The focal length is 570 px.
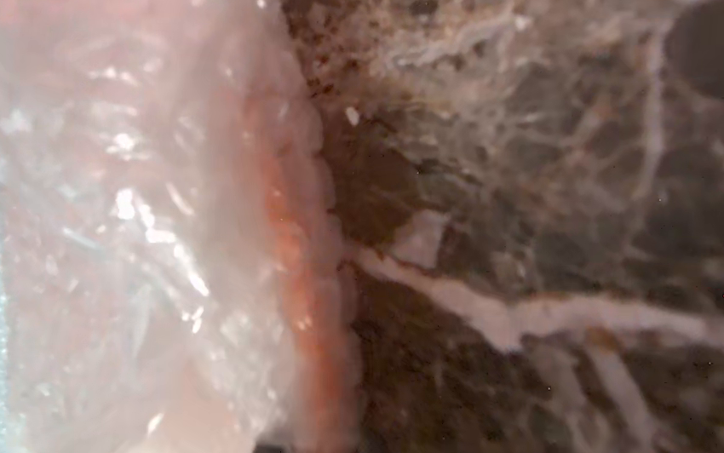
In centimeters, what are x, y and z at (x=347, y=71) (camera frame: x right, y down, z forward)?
(-0.3, -2.7, 10.2)

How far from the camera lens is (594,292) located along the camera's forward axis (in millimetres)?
79

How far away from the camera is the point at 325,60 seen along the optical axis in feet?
0.346

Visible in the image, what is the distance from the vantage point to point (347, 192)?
109 mm

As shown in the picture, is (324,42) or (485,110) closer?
(485,110)

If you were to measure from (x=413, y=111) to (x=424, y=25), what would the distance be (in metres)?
0.013

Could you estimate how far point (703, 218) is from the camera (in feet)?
0.223

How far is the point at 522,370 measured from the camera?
0.089 metres

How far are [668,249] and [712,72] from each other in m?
0.019

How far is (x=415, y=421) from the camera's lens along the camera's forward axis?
0.107 metres

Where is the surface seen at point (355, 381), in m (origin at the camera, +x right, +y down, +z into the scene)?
(-0.002, 0.026, 0.112)

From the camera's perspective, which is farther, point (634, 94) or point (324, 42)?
point (324, 42)

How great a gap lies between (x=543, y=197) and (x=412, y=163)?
2.3 cm

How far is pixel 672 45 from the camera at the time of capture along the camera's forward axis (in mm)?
66

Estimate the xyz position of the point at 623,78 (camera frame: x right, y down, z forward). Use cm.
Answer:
(3.1, -1.7, 7.0)

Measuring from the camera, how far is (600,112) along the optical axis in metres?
0.073

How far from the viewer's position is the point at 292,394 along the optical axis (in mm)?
104

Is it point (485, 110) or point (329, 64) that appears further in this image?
point (329, 64)

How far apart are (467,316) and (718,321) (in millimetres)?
34

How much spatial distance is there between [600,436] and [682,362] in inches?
0.61

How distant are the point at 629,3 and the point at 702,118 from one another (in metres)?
0.015
